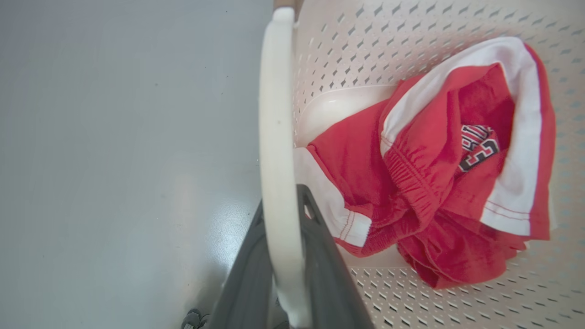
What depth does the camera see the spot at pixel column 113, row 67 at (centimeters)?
38.6 centimeters.
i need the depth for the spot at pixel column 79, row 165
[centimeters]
32.7 centimeters.
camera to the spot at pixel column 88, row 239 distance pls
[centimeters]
35.5 centimeters.
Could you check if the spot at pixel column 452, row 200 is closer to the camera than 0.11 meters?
No.
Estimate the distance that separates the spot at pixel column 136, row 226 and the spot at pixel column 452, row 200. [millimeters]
451 millimeters.
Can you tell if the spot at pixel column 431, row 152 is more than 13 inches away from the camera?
No.
